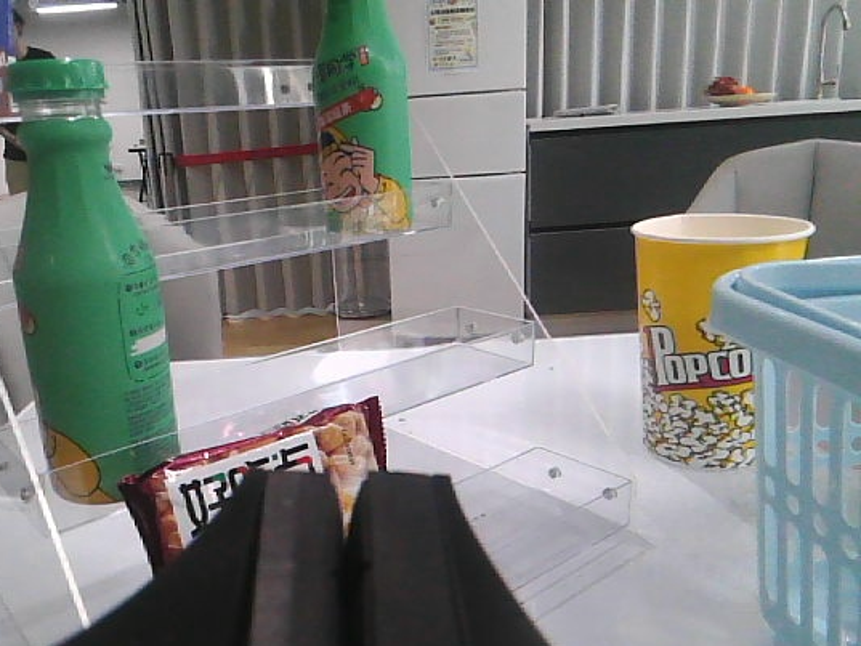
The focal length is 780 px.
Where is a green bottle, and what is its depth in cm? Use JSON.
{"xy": [92, 306], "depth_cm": 35.7}
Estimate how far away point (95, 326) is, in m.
0.359
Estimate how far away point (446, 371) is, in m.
0.508
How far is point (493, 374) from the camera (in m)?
0.532
